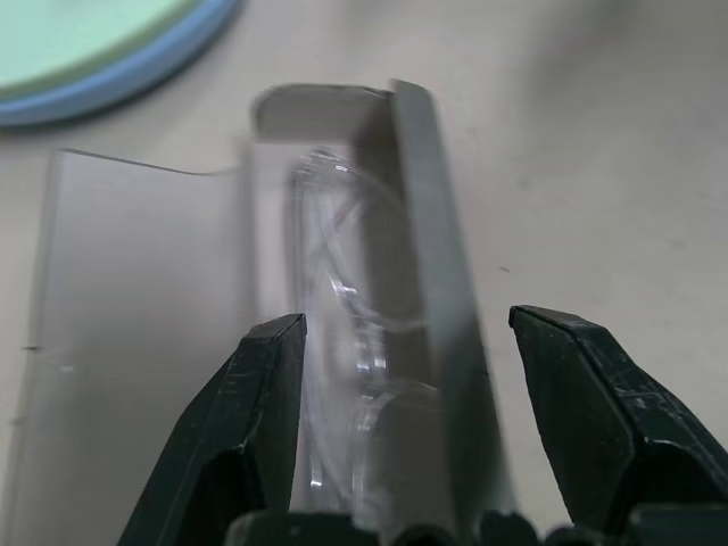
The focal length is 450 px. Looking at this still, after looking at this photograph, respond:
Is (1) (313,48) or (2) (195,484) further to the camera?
(1) (313,48)

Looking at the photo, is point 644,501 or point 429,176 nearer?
point 644,501

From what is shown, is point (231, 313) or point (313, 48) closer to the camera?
point (231, 313)

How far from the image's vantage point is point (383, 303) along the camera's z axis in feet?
0.442

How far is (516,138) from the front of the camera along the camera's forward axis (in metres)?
0.156

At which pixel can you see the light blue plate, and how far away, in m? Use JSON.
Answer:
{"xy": [138, 85], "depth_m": 0.171}

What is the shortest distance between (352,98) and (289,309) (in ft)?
0.228

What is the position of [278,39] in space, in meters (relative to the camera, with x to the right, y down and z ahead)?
(-0.034, -0.096, 0.177)

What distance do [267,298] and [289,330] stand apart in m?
0.047

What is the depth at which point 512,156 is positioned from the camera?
15.3 cm

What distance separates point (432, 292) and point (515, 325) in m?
0.021

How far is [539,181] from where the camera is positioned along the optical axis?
0.150 metres

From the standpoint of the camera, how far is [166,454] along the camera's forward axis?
61 mm

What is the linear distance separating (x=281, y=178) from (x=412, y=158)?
1.77 inches

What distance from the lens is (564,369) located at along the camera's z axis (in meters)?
0.078

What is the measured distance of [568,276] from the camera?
13.9 cm

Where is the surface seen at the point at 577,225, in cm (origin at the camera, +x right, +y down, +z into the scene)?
(6.9, -1.7, 14.5)

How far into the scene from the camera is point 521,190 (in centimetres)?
14.9
